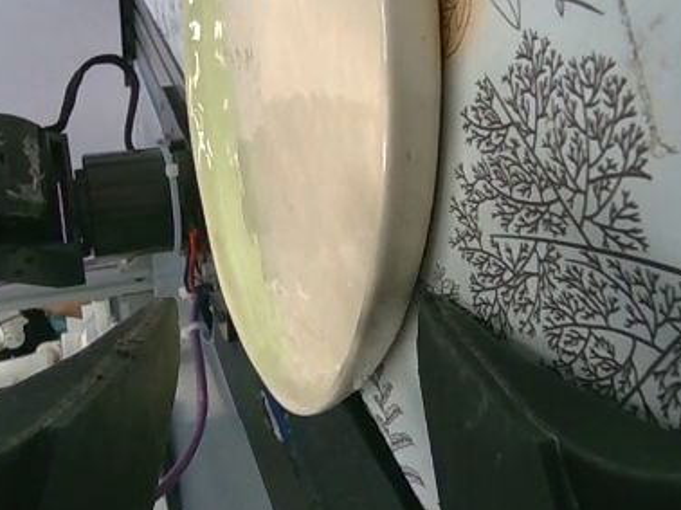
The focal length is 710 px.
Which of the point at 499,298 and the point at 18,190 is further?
the point at 18,190

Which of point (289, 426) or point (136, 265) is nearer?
point (289, 426)

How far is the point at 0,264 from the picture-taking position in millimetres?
353

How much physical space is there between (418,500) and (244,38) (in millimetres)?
162

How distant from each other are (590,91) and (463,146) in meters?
0.035

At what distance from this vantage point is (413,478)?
0.580 ft

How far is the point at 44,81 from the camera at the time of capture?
647mm

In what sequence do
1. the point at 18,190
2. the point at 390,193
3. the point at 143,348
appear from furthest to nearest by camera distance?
the point at 18,190 → the point at 390,193 → the point at 143,348

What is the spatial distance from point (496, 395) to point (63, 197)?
1.066 ft

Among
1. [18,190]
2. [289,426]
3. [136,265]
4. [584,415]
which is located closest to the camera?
[584,415]

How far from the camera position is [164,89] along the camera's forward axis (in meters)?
0.471

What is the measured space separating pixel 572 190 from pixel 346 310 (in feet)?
0.268

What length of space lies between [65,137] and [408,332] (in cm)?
30.3

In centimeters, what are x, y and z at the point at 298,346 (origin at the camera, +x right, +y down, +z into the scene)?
(-1.3, 2.8, 21.7)

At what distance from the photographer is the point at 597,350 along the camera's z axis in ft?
0.355

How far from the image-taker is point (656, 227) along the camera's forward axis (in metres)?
0.094

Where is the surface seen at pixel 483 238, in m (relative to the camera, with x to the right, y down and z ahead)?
(0.026, -0.003, 0.133)

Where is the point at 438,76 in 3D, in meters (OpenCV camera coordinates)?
(0.019, -0.034, 0.134)

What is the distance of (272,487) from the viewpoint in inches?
12.68

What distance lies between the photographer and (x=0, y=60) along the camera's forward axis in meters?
0.620

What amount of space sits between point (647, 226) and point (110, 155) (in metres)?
0.343

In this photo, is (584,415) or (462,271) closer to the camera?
(584,415)

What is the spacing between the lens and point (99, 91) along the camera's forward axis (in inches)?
26.48
